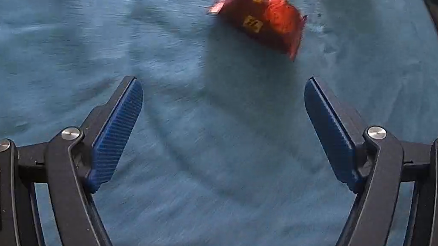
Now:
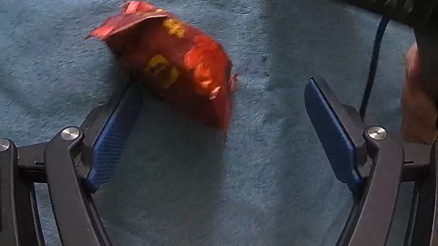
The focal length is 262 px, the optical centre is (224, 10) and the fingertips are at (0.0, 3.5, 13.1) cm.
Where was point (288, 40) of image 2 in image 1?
[333, 7]
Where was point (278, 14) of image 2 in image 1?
out of view
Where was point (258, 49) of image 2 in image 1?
[315, 9]
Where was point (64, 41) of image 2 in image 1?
out of view
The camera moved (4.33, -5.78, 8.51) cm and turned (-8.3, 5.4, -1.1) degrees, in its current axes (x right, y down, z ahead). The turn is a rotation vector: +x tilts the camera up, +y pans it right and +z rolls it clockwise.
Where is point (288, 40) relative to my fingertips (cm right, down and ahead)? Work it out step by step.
In image 1: (333, 7)
Lens distortion: small
Without the rotation = (333, 7) rotated by (8.3, -5.4, 1.1) degrees = (306, -29)
Parallax in y = -29 − 40 = -69 px
Pixels from centre = -29 − 10 = -39 px
Depth = (focal length × move down − pixels from centre × move ahead) / parallax = (262 × (-5.78) − (-39) × 8.51) / (-69) = (-1514.36 − (-331.89)) / (-69) = -1182.47 / (-69) = 17.1 cm
Right of the camera = (x − centre x) × depth / focal length = (288 − 224) × 17.1 / 262 = 4.2 cm
Down from the camera = (y − centre y) × depth / focal length = (40 − 10) × 17.1 / 262 = 2.0 cm
From the fingertips = (right, down, depth) − fingertips = (4.2, 2.0, 17.1) − (0.0, 3.5, 13.1) = (4.2, -1.5, 4.0) cm
Between the fingers? no
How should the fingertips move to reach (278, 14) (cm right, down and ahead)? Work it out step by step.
In image 1: out of view, so can't triangulate
Estimated depth ≈ 17.4 cm
Right of the camera = (x − centre x) × depth / focal length = (278 − 224) × 17.4 / 262 = 3.6 cm
Down from the camera = (y − centre y) × depth / focal length = (14 − 10) × 17.4 / 262 = 0.3 cm
From the fingertips = (right, down, depth) − fingertips = (3.6, 0.3, 17.4) − (0.0, 3.5, 13.1) = (3.6, -3.2, 4.3) cm
Between the fingers? no
